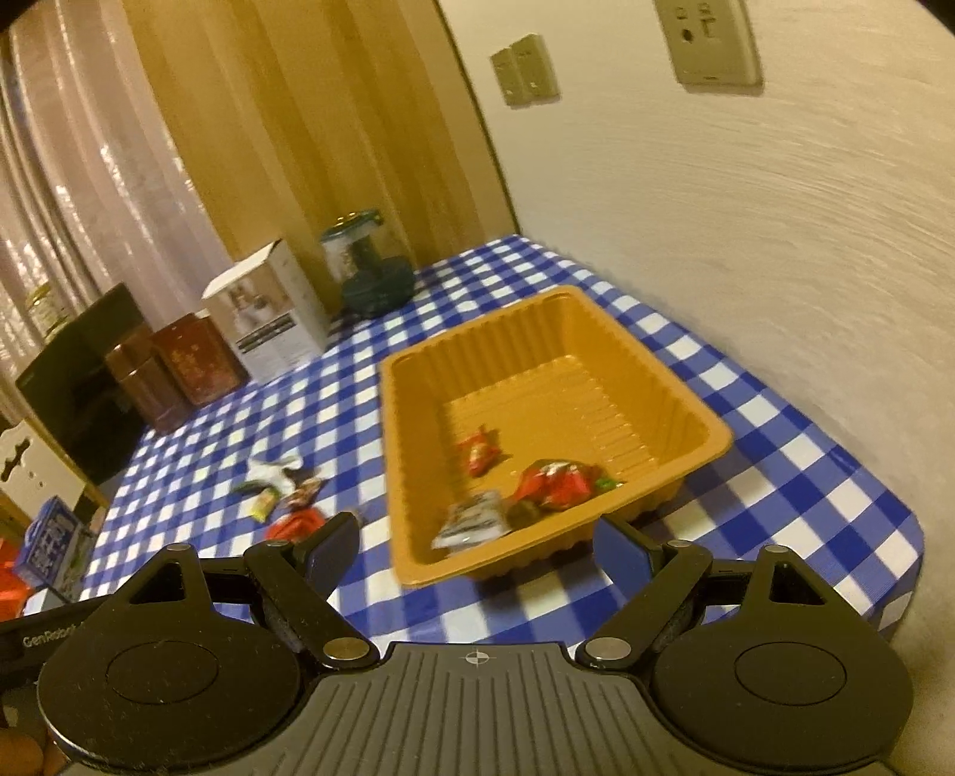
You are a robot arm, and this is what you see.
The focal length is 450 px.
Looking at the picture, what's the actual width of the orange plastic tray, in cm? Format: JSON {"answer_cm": 21.7}
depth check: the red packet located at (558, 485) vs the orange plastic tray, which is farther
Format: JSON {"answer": "orange plastic tray"}
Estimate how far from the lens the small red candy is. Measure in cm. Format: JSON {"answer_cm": 37.4}
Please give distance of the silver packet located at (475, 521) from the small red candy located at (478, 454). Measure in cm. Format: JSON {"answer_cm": 10.7}
